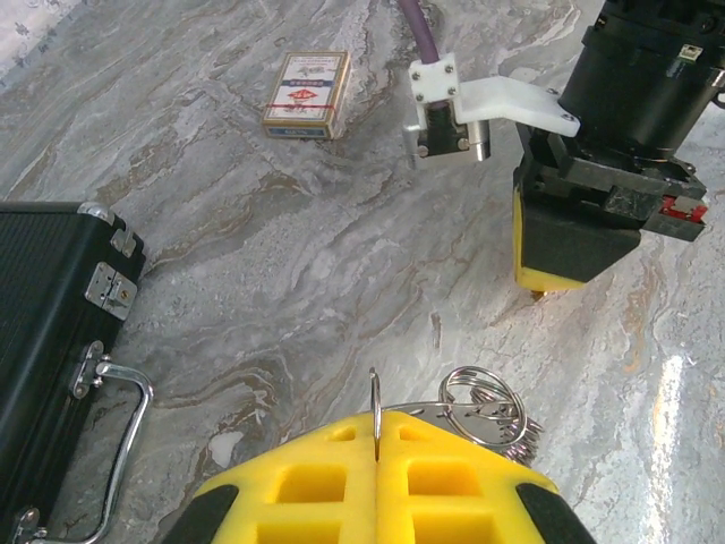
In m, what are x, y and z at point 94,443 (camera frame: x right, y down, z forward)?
(-0.173, 0.108, 0.278)

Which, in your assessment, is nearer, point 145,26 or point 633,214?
point 633,214

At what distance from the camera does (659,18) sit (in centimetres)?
16.3

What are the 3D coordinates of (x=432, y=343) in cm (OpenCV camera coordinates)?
(4.0, 4.5, 28.0)

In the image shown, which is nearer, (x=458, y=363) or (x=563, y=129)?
(x=563, y=129)

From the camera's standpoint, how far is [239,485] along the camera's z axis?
6.4cm

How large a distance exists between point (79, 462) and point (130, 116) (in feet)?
1.00

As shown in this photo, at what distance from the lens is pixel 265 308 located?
1.005ft

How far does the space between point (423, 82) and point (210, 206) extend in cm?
22.5

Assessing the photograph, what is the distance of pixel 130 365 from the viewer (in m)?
0.30

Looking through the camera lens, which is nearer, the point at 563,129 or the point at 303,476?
the point at 303,476

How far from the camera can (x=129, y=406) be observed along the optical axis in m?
0.29

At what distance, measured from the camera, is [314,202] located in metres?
0.34

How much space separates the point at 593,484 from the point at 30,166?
50.9 cm

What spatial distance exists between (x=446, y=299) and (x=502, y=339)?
43mm

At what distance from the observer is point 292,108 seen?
1.201 feet

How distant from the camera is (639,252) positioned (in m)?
0.29

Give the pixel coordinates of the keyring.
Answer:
(375, 408)
